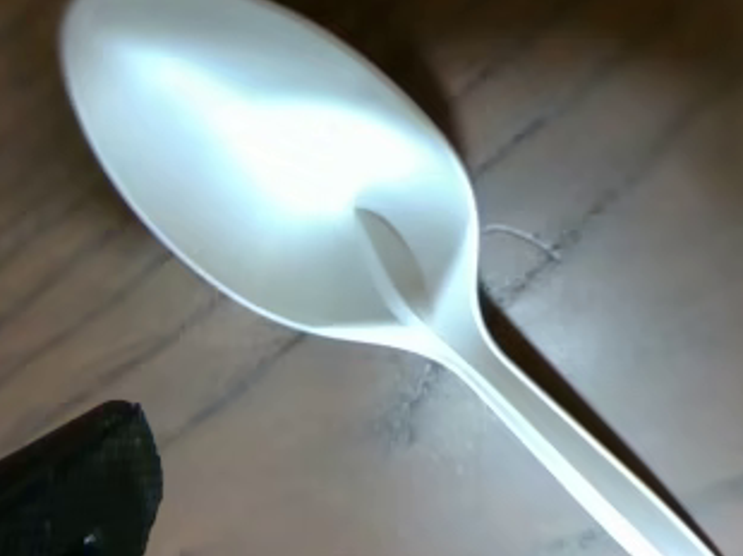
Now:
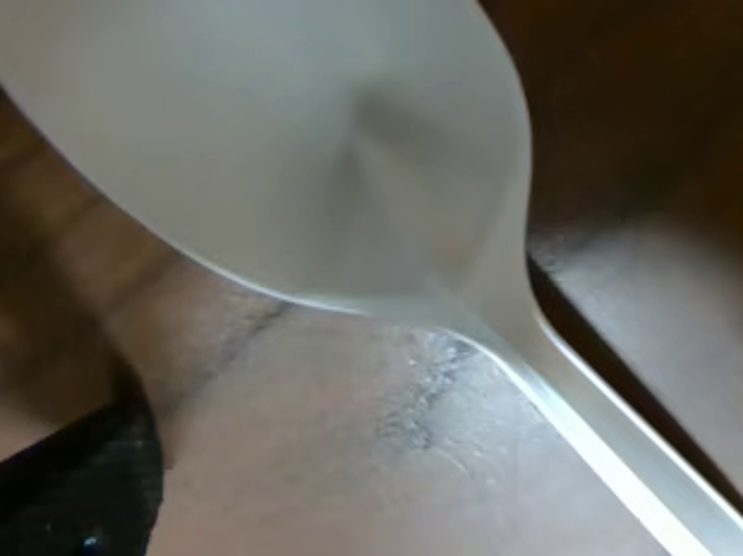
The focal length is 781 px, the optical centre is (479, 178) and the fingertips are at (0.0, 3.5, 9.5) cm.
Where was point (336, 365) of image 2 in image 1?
[340, 379]
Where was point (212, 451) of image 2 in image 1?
[243, 446]
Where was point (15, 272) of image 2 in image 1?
[104, 307]
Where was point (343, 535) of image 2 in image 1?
[345, 513]
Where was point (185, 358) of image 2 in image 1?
[227, 373]
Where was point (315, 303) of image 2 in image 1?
[324, 332]
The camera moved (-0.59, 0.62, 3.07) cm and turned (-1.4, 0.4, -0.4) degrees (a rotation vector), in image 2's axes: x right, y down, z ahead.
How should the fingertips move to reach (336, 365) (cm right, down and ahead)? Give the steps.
Match in image 1: (340, 379)
Lens distortion: small
Corrected for the turn = (340, 379) rotated by (1.4, -0.4, 0.4) degrees = (334, 358)
Disparity in y = 358 - 365 = -7 px, too small to triangulate
Estimated depth ~ 9.2 cm
Right of the camera = (x - centre x) * depth / focal length = (336 - 479) * 9.2 / 781 = -1.7 cm
Down from the camera = (y - centre y) * depth / focal length = (365 - 178) * 9.2 / 781 = 2.2 cm
From the fingertips = (right, down, depth) - fingertips = (-1.7, 2.2, 9.2) - (0.0, 3.5, 9.5) = (-1.7, -1.3, -0.3) cm
Between the fingers? maybe
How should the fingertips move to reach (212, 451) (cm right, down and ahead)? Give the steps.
Match in image 1: (243, 446)
Lens distortion: small
Corrected for the turn = (243, 446) rotated by (1.4, -0.4, 0.4) degrees = (237, 424)
Disparity in y = 424 - 451 = -27 px
Pixels from centre = 424 - 178 = 246 px
Depth = (focal length * move down - pixels from centre * move ahead) / disparity = (781 * 0.62 - 246 * 3.07) / (-27) = (484.22 - 755.22) / (-27) = -271 / (-27) = 10.0 cm
Right of the camera = (x - centre x) * depth / focal length = (212 - 479) * 10.0 / 781 = -3.4 cm
Down from the camera = (y - centre y) * depth / focal length = (451 - 178) * 10.0 / 781 = 3.5 cm
From the fingertips = (right, down, depth) - fingertips = (-3.4, 3.5, 10.0) - (0.0, 3.5, 9.5) = (-3.4, 0.0, 0.5) cm
Between the fingers? maybe
